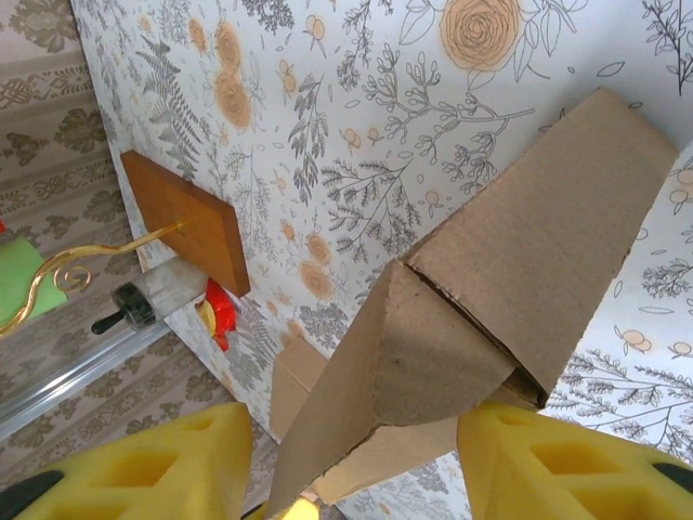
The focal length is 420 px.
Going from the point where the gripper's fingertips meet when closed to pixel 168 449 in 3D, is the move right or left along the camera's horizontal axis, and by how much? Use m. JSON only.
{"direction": "left", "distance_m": 0.032}

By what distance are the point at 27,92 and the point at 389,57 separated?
0.481m

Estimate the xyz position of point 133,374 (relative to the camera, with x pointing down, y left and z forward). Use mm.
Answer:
(241, 455, 884)

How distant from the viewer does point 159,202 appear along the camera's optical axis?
1.702 feet

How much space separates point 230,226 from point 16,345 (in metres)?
0.543

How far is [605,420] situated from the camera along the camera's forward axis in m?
0.259

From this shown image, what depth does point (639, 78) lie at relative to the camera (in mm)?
165

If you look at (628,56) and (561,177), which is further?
(628,56)

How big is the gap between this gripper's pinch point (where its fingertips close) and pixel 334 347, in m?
0.359

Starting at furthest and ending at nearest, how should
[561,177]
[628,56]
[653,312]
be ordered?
[653,312] > [628,56] > [561,177]

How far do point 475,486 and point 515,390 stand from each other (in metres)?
0.022

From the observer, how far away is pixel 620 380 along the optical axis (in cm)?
23.7

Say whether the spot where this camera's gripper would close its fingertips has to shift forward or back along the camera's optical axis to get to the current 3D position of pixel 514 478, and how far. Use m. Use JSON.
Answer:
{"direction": "back", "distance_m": 0.030}

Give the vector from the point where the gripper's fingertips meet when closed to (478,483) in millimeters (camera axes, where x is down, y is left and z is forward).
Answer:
(8, -24, -12)

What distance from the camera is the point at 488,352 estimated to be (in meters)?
0.088

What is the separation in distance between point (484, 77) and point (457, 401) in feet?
0.572

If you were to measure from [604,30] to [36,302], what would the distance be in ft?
1.689

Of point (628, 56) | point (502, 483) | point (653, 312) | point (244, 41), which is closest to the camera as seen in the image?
point (502, 483)

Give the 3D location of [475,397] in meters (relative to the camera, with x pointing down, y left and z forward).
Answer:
(0.027, -0.025, 0.084)

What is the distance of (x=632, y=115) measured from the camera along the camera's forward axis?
164 mm

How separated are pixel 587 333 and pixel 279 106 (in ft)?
0.834

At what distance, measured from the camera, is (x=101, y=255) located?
0.726 metres

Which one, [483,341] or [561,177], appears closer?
[483,341]

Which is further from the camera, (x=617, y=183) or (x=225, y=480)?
(x=617, y=183)

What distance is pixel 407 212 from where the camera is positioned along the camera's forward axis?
0.283m

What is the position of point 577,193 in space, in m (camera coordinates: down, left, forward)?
(-0.020, -0.068, 0.125)

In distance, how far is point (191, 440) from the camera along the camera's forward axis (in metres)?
0.073
